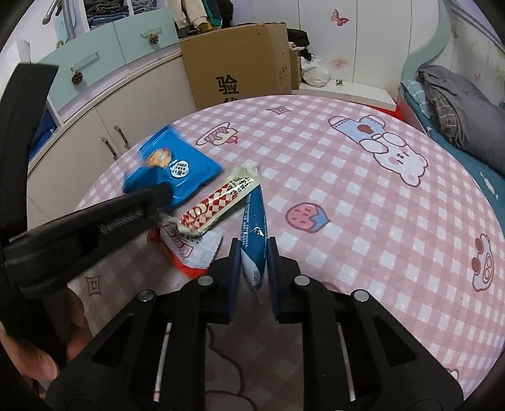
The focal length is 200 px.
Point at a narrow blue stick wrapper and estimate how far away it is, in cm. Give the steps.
Position in the image: (254, 215)
Edge pixels: (241, 236), (267, 237)
Span in the image = √((267 − 241)² + (237 − 236)²) = 26 px
Real span ≈ 1.7 cm
Depth = focal length × real span ÷ span in the image = 200 × 1.7 ÷ 26 = 13.1 cm
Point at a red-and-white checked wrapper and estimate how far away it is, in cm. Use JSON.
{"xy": [217, 199], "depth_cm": 14.2}
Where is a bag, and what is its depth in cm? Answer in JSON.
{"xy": [176, 168], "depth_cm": 16.9}
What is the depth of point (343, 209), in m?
0.142
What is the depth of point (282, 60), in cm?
74.0
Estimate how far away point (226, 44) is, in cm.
63.6
